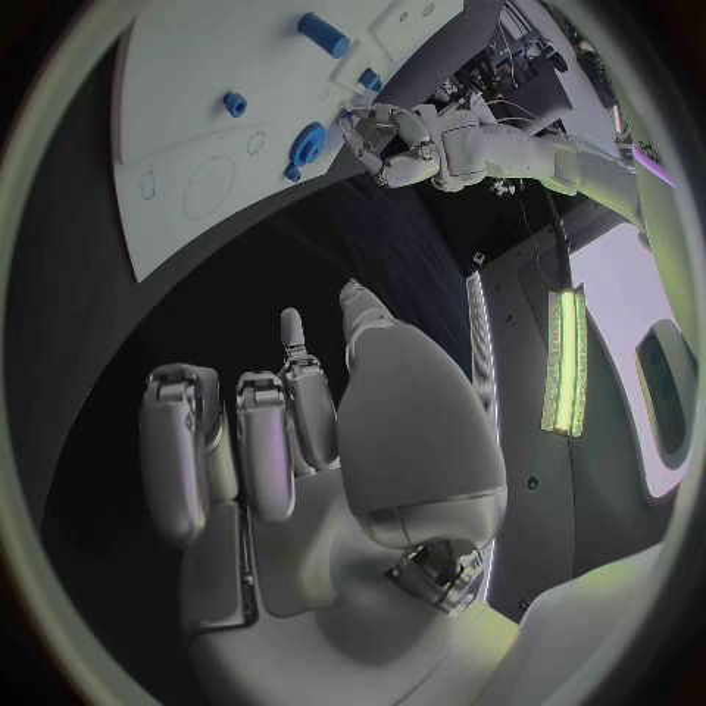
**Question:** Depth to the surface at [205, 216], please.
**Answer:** Around 19.7 cm

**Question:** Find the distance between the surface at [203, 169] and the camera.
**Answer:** Around 14.3 cm

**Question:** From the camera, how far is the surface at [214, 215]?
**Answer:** Around 21.2 cm

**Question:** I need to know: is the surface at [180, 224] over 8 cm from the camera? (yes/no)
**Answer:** Yes

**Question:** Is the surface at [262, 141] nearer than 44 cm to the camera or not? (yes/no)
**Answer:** Yes

